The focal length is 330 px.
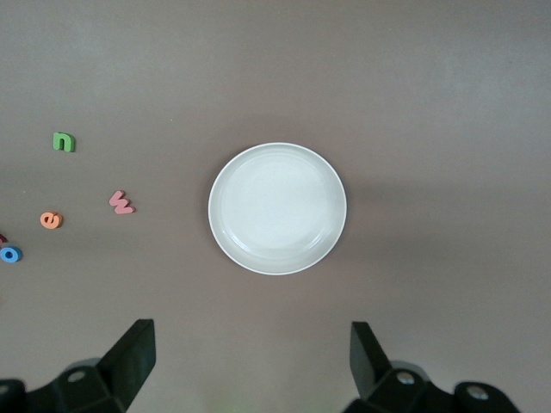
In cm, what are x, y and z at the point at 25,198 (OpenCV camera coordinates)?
(-36.6, -1.4, 47.9)

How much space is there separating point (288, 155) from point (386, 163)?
0.480 ft

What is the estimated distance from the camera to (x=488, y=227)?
52.8cm

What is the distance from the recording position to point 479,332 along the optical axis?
581 millimetres

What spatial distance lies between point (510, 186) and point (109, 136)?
601mm

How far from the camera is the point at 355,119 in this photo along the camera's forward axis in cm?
47.3

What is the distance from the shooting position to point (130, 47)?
0.433 meters

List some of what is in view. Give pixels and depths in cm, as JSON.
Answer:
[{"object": "empty beige plate", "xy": [278, 208], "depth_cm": 49.8}]

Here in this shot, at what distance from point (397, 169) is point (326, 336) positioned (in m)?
0.302

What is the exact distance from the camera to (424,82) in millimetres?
464

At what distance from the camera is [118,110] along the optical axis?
453 mm

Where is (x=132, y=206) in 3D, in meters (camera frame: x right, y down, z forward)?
(-0.215, -0.003, 0.490)

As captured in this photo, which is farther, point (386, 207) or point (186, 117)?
point (386, 207)

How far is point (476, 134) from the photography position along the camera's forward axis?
48.8 centimetres

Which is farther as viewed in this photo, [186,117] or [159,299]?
[159,299]

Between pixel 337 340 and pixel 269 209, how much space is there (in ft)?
0.867

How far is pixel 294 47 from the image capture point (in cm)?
44.3

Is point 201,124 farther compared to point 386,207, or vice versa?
point 386,207
